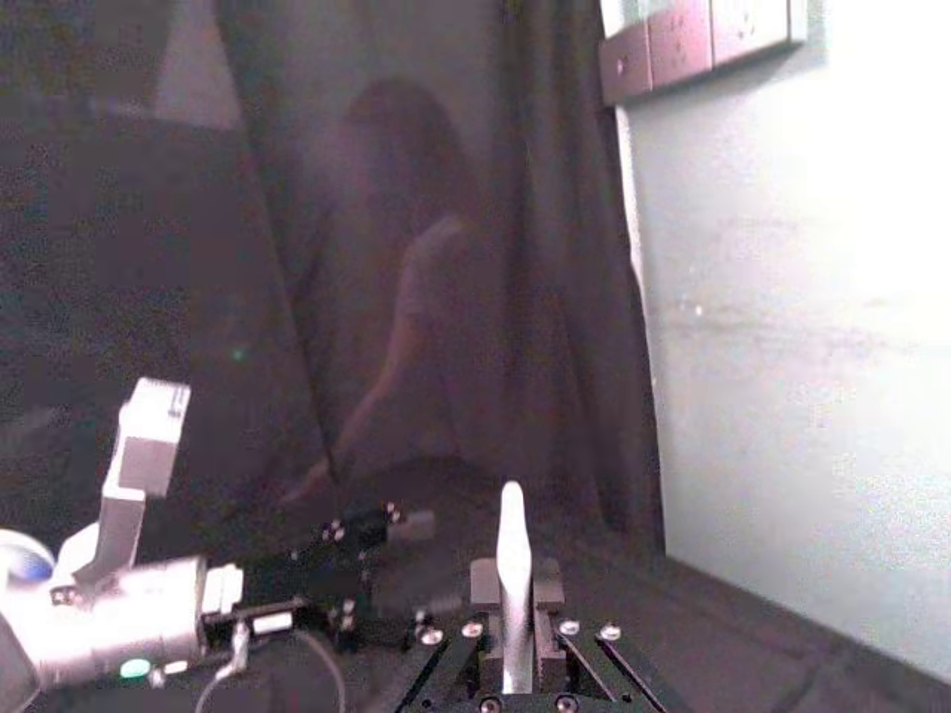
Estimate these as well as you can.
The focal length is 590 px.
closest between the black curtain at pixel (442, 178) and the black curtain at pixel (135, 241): black curtain at pixel (135, 241)
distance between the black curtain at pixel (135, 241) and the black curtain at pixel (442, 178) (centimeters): 39.5
